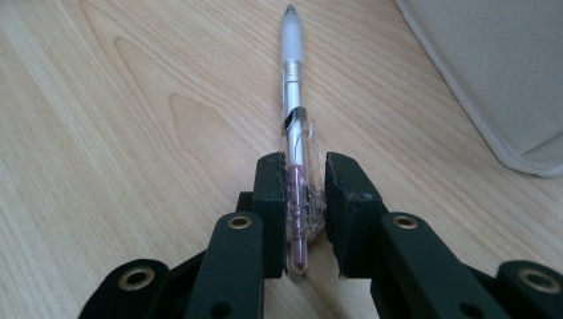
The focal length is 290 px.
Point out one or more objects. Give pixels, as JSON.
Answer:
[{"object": "clear pen", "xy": [292, 113]}]

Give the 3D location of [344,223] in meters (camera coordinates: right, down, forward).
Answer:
(0.017, 0.017, 0.077)

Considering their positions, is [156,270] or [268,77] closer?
[156,270]

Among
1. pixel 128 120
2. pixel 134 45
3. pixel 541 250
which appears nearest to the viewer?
pixel 541 250

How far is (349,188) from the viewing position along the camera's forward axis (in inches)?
3.07

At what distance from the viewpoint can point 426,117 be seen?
0.137 metres

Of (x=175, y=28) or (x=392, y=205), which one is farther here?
(x=175, y=28)

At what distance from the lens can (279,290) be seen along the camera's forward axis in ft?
0.316

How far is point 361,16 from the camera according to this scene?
177 millimetres

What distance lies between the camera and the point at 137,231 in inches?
4.21

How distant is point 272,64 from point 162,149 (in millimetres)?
72

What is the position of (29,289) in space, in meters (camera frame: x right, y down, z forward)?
(-0.084, 0.043, 0.097)

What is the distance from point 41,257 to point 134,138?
55 millimetres

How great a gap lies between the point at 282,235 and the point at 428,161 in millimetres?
82

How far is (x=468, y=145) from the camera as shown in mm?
129

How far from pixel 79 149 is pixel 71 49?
0.233 feet

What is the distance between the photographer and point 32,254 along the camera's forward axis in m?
0.102

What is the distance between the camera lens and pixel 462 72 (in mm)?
135
